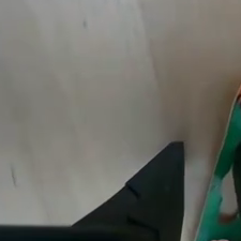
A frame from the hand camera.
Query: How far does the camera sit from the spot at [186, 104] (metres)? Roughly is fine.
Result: approx. 0.10 m
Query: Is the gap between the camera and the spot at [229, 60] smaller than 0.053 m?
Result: no
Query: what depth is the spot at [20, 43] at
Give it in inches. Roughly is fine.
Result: approx. 4 in
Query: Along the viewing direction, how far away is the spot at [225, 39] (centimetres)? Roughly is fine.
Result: approx. 9 cm
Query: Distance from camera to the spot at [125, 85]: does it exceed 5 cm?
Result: yes
